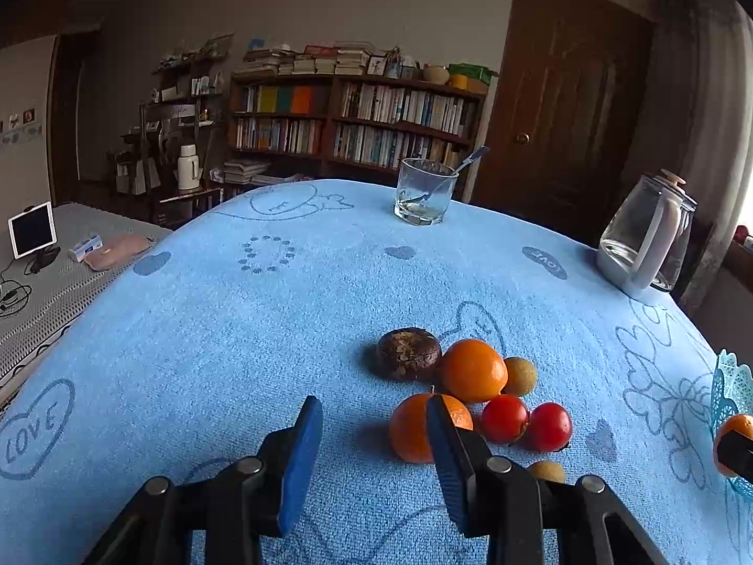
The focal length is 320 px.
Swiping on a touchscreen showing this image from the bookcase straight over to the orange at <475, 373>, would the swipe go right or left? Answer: right
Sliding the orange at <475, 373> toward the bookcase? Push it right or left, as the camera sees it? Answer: left
